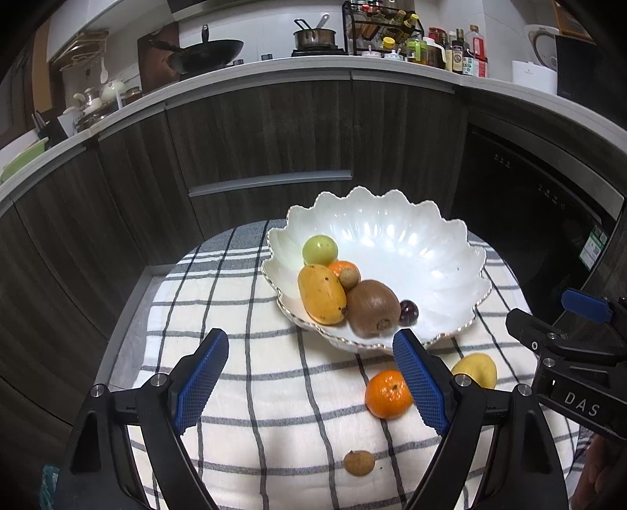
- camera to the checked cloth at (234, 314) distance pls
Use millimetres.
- Close to 299 mm.
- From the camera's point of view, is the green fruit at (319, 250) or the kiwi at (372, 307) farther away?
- My answer is the green fruit.
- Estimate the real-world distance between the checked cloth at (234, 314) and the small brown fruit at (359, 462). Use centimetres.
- My estimate is 22.9 cm.
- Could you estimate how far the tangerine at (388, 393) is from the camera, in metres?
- Approximately 0.182 m.
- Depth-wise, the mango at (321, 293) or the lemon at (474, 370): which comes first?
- The lemon is nearer.
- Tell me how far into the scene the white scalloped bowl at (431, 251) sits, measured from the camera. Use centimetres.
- Roughly 33.4 cm.
